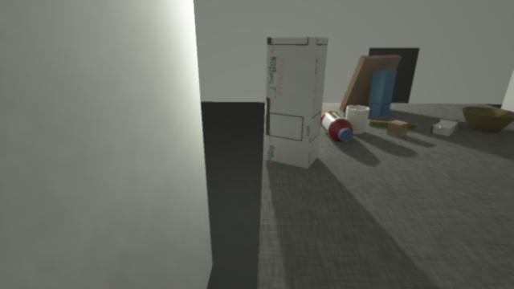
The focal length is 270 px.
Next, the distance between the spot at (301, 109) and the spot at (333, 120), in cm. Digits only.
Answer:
19.2
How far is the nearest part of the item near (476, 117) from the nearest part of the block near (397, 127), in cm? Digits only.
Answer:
18.7
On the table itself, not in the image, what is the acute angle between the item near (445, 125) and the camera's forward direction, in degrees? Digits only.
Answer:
46
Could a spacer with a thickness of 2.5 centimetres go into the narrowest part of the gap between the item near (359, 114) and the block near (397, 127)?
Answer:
Yes
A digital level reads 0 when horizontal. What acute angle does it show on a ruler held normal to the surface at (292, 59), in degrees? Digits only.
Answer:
0
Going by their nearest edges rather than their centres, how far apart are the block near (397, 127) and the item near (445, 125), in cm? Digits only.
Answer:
7.7
